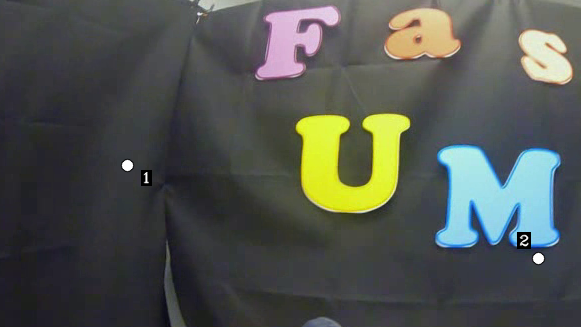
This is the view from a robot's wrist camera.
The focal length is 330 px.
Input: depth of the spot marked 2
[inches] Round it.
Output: 26
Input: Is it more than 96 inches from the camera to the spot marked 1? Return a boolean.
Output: False
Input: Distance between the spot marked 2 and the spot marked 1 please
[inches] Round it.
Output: 53
